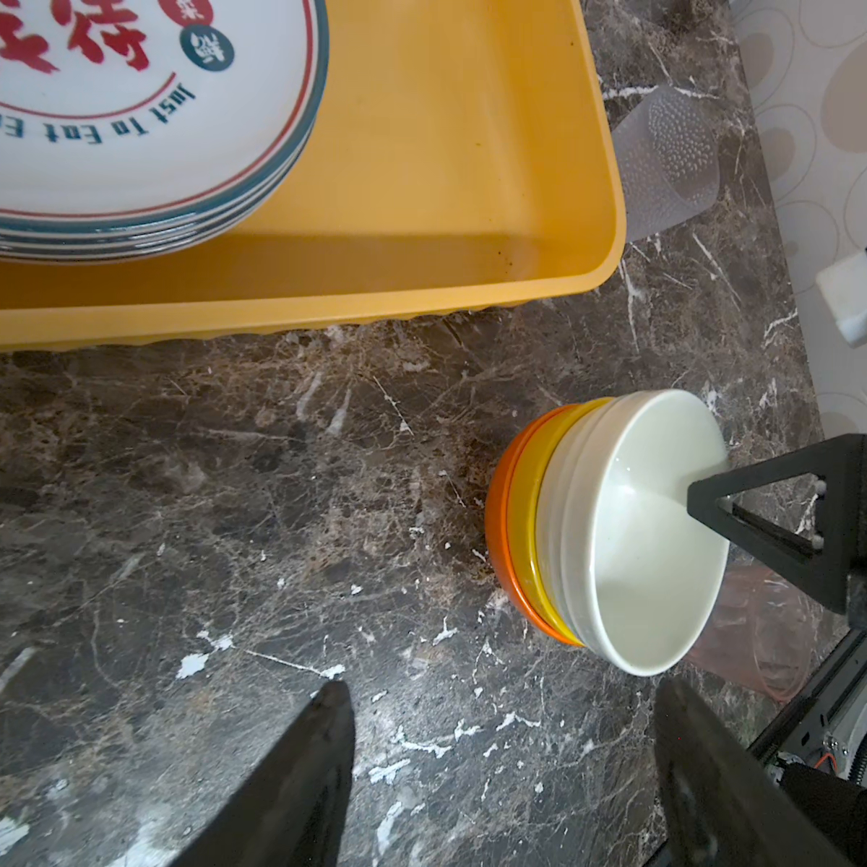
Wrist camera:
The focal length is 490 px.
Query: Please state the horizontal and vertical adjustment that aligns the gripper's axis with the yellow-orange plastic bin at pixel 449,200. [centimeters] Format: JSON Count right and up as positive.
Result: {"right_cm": -2.8, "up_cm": 7.4}
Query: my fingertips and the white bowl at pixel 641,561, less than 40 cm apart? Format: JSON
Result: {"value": true}
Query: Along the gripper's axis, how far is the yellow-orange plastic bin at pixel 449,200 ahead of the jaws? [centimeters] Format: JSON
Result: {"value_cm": 25.2}
